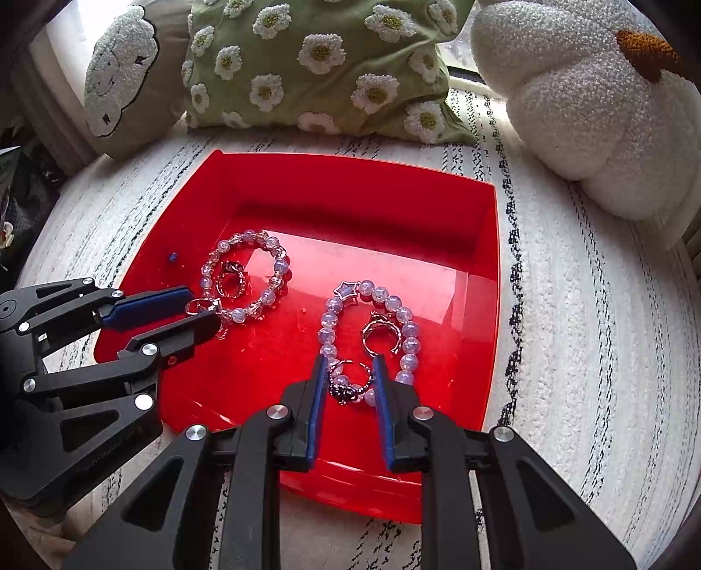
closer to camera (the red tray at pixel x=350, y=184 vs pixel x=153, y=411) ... pixel x=153, y=411
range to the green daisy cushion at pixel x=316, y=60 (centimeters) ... 18
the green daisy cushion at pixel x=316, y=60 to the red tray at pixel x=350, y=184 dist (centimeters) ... 15
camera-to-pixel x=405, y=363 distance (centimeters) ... 14
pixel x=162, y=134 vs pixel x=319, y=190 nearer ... pixel x=319, y=190
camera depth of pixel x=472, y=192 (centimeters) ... 14
